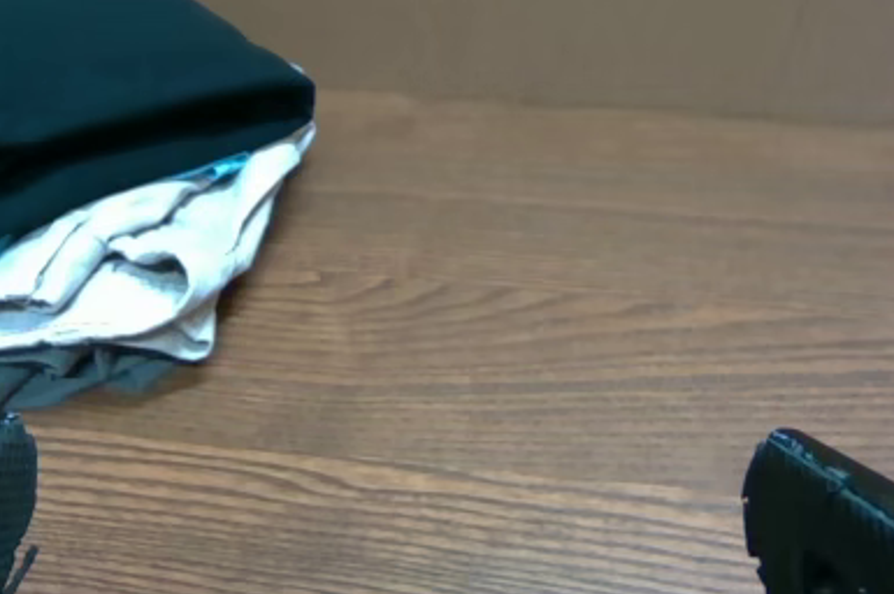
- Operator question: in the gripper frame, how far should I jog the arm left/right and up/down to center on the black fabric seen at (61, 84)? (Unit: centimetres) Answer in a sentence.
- It's 15.0 cm to the left and 3.3 cm down in the gripper's frame.
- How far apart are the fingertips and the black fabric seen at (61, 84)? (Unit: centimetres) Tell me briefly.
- Around 29.3 cm to the black fabric.
